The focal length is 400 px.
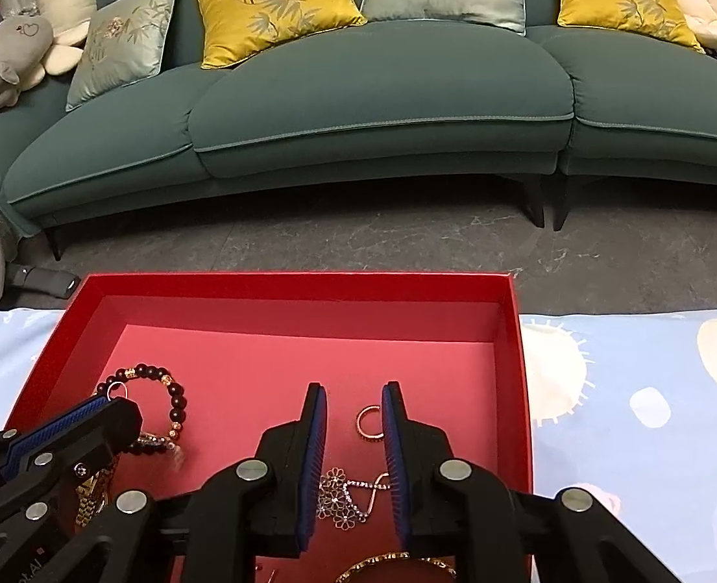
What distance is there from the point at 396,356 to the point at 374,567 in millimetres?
104

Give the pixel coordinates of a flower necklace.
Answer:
(342, 502)

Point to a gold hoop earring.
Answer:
(367, 422)

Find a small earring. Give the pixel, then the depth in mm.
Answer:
(265, 582), 131 mm

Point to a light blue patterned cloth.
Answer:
(708, 421)

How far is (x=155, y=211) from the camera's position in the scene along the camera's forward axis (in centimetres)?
113.5

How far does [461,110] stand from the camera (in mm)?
585

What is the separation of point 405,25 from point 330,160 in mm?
418

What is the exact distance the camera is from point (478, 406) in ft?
0.573

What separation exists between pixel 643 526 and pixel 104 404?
0.228 m

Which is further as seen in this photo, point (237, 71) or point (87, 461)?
point (237, 71)

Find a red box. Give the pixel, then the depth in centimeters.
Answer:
(514, 322), 14.7 centimeters

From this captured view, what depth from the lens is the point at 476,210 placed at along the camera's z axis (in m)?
0.900

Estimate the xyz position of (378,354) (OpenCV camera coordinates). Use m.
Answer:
(0.010, 0.032, 0.203)

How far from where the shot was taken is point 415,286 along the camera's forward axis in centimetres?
17.6

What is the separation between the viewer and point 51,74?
2.913ft

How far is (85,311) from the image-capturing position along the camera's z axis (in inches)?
7.99

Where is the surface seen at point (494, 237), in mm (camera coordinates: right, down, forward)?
(294, -117, 828)

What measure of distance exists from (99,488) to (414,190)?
0.940 metres

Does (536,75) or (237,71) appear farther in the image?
(237,71)

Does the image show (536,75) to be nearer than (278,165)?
Yes

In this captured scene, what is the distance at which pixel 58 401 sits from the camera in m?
0.177
